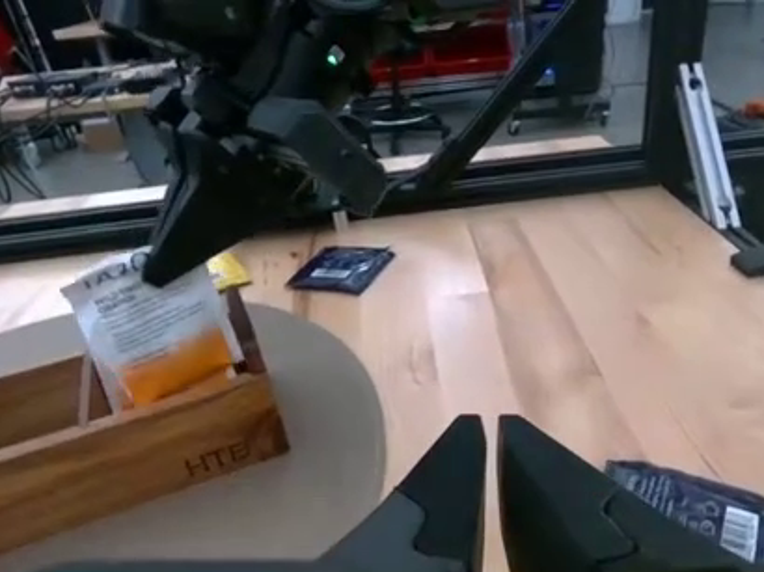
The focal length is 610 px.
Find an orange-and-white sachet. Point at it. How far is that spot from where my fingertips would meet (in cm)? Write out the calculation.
Where the fingertips would meet: at (493, 446), depth ≈ 11.0 cm
Orange-and-white sachet: at (155, 326), depth ≈ 28.9 cm
Forward = object depth − fingertip depth = 28.9 − 11.0 = 17.9 cm
Right of the fingertips ≈ -14.5 cm
Down from the fingertips ≈ -2.6 cm
Total distance = √(forward² + right² + down²) = √(17.9² + (-14.5)² + (-2.6)²) = 23.2 cm
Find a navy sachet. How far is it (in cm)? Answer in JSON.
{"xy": [699, 507], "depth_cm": 25.1}
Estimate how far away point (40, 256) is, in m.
0.556
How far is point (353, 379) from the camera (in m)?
0.357
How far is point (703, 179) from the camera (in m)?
0.504
